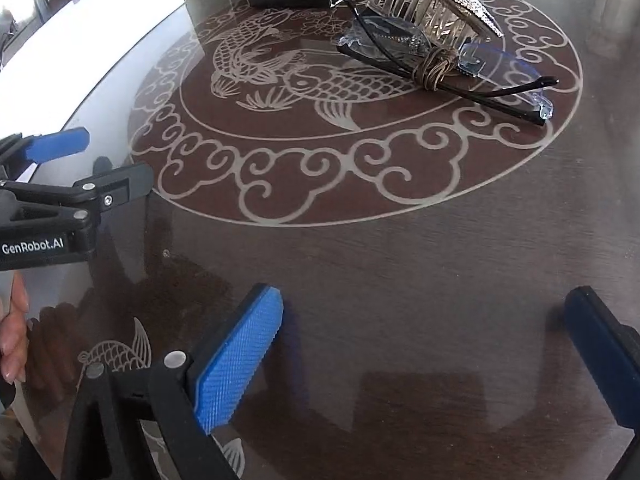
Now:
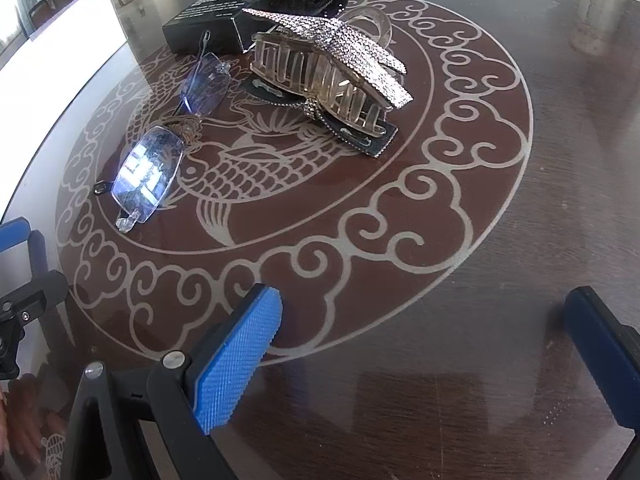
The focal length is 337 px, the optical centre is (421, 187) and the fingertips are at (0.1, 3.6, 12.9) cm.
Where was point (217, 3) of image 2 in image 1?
out of view
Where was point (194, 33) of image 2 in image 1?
out of view
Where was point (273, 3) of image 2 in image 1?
out of view
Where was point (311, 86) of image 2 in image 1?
[420, 24]
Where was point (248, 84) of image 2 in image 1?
[359, 21]
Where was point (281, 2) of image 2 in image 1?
out of view
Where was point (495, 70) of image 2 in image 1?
[548, 34]
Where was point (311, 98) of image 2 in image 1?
[418, 34]
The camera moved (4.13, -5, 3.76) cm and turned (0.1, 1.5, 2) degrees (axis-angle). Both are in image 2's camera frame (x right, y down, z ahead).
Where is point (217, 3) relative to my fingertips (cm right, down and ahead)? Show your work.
In image 1: out of view, so can't triangulate
Depth ≈ 20.5 cm
Right of the camera ≈ -16.5 cm
Down from the camera ≈ -14.9 cm
From the fingertips = (right, down, depth) - fingertips = (-16.5, -14.9, 20.5) - (0.1, 3.6, 12.9) = (-16.6, -18.5, 7.6) cm
Would the fingertips close on that exact spot? no
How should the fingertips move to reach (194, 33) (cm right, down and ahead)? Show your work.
In image 1: out of view, so can't triangulate
Depth ≈ 19.8 cm
Right of the camera ≈ -17.8 cm
Down from the camera ≈ -12.1 cm
From the fingertips = (right, down, depth) - fingertips = (-17.8, -12.1, 19.8) - (0.1, 3.6, 12.9) = (-17.9, -15.7, 6.9) cm
Would the fingertips close on that exact spot? no
